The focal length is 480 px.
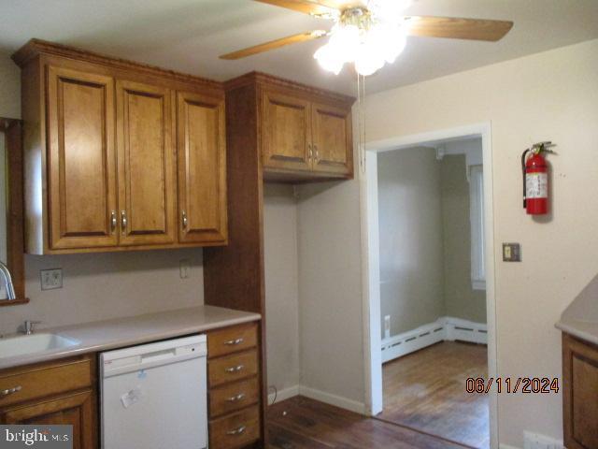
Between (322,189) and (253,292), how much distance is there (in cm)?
109

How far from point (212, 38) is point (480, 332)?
4.26 m

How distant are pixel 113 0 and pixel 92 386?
1679mm

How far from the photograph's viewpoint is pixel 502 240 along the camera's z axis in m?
2.72

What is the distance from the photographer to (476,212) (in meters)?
5.25

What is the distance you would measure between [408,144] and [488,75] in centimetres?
63

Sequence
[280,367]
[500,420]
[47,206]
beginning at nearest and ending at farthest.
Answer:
[47,206] → [500,420] → [280,367]

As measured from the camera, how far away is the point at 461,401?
3.59 metres

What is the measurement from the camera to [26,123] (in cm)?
244

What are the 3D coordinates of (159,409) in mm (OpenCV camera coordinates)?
(-693, 916, 2363)

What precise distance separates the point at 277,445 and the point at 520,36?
2.66 meters

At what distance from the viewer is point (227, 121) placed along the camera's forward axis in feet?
9.89

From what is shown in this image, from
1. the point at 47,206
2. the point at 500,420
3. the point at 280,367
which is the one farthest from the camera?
the point at 280,367

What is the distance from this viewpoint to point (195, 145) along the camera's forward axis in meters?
2.86

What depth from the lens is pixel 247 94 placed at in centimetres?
288

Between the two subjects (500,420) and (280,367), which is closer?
(500,420)

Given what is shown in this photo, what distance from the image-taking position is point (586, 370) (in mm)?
2160

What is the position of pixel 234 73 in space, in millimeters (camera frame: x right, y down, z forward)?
(-378, -891, 2811)

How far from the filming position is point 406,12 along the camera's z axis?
202cm

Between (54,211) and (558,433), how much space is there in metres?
2.82

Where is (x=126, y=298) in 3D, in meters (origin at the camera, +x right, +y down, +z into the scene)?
(-1.04, 0.45, 2.87)

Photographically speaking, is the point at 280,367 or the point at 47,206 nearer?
the point at 47,206
